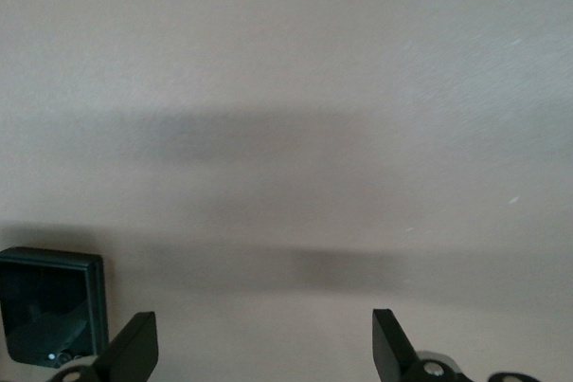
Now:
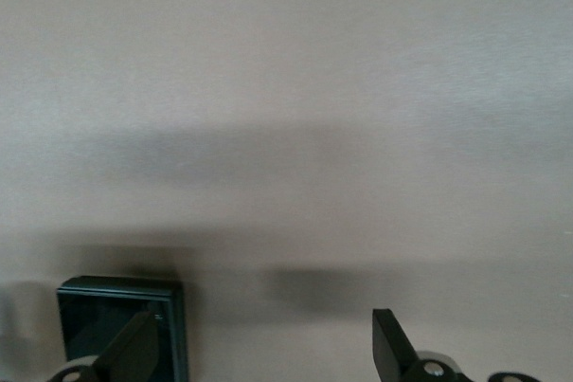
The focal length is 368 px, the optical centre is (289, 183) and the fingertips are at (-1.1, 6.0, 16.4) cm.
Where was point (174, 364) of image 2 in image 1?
[91, 325]
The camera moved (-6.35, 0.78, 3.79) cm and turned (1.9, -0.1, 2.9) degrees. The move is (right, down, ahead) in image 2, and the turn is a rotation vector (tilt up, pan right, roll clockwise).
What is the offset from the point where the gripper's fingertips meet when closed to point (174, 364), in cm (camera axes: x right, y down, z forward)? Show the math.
In image 1: (91, 325)
Lens distortion: small
With the camera's turn undone = (91, 325) rotated by (-1.9, 0.1, -2.9) degrees = (97, 349)
Parallax in x = 97 − 174 = -77 px
Pixels from centre = 97 − 289 = -192 px
Depth = (focal length × move right − pixels from centre × move ahead) / parallax = (368 × (-6.35) − (-192) × 3.79) / (-77) = (-2336.8 − (-727.68)) / (-77) = -1609.12 / (-77) = 20.9 cm
Right of the camera = (x − centre x) × depth / focal length = (174 − 289) × 20.9 / 368 = -6.5 cm
Down from the camera = (y − centre y) × depth / focal length = (364 − 183) × 20.9 / 368 = 10.3 cm
Offset = (right, down, depth) − fingertips = (-6.5, 10.3, 20.9) − (-1.1, 6.0, 16.4) = (-5.4, 4.3, 4.5) cm
Would the fingertips close on that exact spot? no
